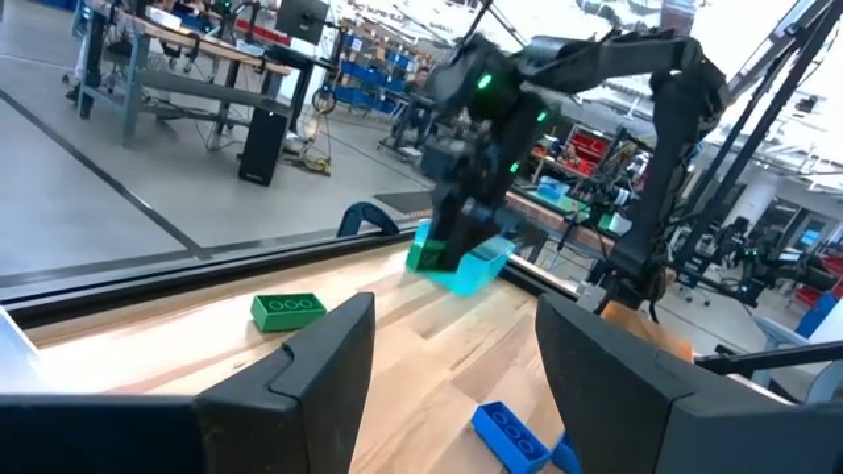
Operator: Along the gripper's pointing direction, how far is the fingertip plane from the blue block at (514, 443) (centimetres)?
Robot: The blue block at (514, 443) is 18.1cm ahead.
Operator: Aligning with the blue block at (514, 443). Lateral correction? Vertical correction (centimetres)?
Robot: 6.5cm to the right and 22.6cm down.
Operator: How far is the green block at (282, 311) laterally from where the fingertips are (centimetres)?
Robot: 14.4cm to the left.
Operator: how far is the green block at (282, 311) in front of gripper along the direction its pointing
[centimetres]
Robot: 25.7cm or so.
